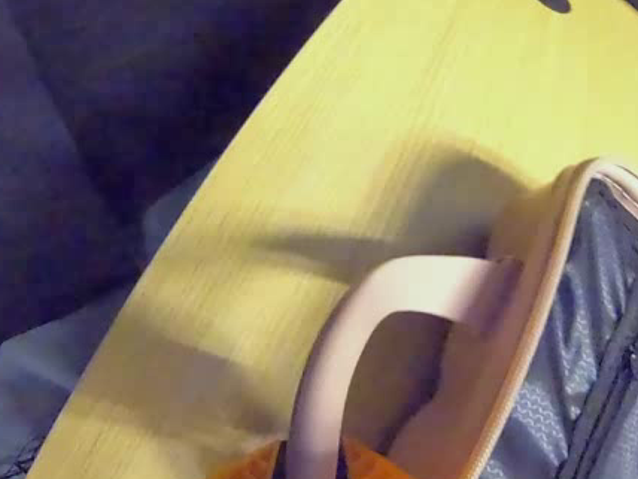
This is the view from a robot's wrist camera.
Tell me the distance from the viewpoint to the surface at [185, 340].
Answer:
20.1cm.
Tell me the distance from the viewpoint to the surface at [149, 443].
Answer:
18.2cm.
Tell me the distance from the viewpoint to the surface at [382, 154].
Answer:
26.1cm.
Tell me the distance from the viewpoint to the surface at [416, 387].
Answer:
21.1cm.
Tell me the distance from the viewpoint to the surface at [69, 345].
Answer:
66.9cm.
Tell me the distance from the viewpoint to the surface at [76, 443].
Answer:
17.2cm.
